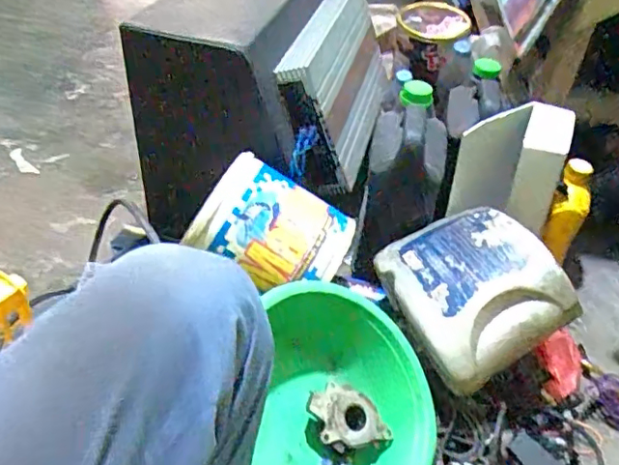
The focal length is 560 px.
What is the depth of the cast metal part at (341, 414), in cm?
68.8
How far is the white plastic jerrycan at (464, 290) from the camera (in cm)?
77.3
